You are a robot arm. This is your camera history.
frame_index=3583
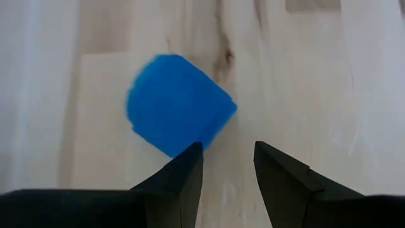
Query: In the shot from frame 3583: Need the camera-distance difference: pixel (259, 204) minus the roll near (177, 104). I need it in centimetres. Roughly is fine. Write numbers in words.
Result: two centimetres
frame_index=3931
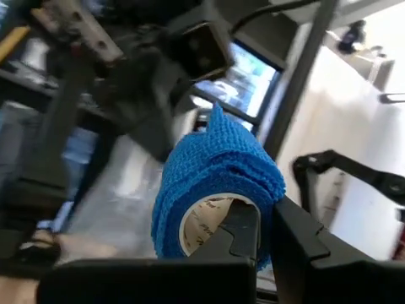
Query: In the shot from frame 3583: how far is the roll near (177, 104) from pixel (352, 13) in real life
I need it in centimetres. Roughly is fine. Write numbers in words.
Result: seventeen centimetres
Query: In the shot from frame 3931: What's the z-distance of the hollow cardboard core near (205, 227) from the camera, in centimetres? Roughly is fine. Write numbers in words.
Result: ten centimetres
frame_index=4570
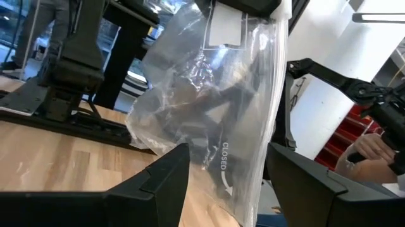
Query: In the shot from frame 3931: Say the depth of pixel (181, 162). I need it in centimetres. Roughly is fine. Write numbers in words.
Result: eleven centimetres
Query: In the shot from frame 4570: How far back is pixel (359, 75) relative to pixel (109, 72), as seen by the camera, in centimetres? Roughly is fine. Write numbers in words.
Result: one hundred seventy-seven centimetres
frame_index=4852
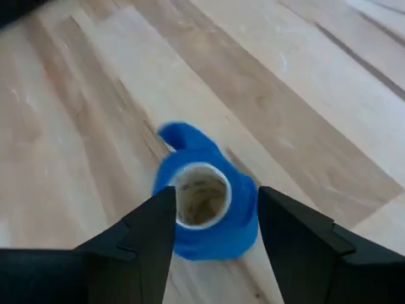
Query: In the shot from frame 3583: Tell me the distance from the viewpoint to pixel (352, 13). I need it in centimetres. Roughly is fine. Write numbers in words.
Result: eighteen centimetres
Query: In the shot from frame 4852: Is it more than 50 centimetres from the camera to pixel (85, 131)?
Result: no
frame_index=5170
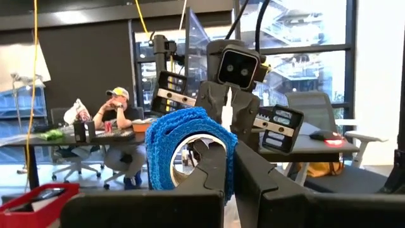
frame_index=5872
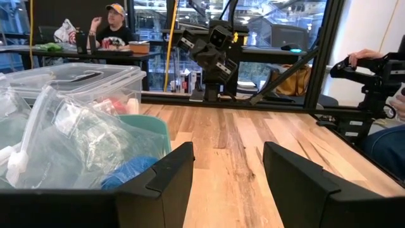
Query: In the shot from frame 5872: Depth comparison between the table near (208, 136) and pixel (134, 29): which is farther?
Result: pixel (134, 29)
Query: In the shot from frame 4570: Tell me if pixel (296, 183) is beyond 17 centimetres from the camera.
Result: no
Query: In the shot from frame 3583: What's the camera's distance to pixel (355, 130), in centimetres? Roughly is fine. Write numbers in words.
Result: sixteen centimetres
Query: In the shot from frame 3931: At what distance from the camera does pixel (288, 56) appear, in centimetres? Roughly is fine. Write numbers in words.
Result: two hundred seventy-eight centimetres
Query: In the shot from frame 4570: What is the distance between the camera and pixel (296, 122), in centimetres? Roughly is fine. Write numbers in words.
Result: three hundred centimetres
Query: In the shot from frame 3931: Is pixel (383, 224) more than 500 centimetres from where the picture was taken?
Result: no
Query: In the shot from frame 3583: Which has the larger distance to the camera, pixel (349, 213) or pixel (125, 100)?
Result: pixel (125, 100)
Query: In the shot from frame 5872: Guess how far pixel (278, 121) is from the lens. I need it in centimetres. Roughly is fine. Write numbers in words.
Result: sixty-one centimetres
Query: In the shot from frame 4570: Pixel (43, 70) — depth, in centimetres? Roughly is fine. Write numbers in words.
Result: thirty-seven centimetres
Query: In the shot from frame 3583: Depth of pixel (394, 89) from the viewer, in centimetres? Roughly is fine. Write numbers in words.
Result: sixteen centimetres
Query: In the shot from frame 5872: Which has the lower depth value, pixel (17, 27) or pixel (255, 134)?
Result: pixel (255, 134)
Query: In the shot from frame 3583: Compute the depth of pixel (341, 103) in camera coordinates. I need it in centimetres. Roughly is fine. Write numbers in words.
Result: sixteen centimetres
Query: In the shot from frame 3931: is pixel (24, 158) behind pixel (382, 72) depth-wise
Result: no
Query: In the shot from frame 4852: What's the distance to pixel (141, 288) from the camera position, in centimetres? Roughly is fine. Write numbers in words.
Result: six centimetres
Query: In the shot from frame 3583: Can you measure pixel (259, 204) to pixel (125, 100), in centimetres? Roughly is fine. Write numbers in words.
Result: fourteen centimetres
